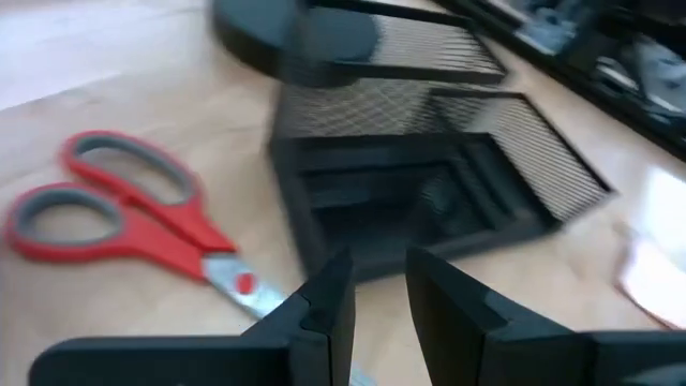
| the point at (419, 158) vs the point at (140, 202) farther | point at (419, 158) |
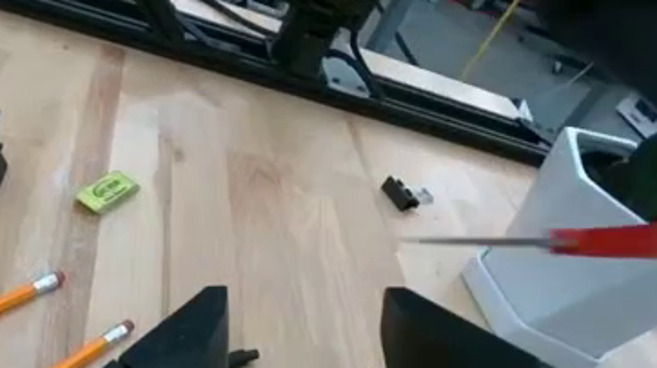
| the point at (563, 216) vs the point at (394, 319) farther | point at (563, 216) |
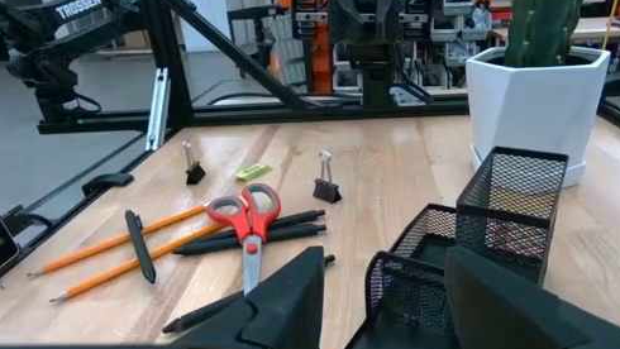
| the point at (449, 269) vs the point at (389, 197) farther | point at (389, 197) |
